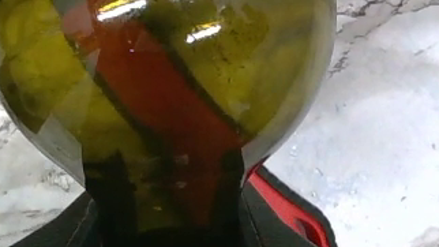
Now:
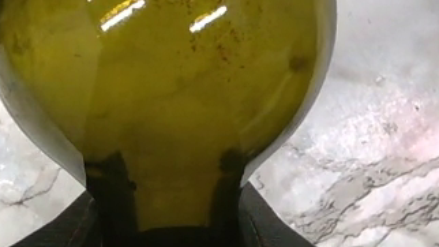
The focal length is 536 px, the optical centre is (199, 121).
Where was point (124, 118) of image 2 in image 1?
moved
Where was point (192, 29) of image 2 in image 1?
moved
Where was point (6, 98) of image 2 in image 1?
moved
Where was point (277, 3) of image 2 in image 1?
moved
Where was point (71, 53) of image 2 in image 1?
moved
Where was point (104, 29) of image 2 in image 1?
moved
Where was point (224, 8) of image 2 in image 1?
moved
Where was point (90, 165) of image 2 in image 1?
on the gripper
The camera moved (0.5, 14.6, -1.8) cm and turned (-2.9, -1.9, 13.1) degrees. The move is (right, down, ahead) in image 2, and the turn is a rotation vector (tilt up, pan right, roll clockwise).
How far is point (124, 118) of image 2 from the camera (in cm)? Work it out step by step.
Same point in image 1: it moved, so can't triangulate
Depth by eye ≈ 8.9 cm
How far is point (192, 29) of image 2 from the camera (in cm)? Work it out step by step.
Same point in image 1: it moved, so can't triangulate
Depth by eye ≈ 8.4 cm
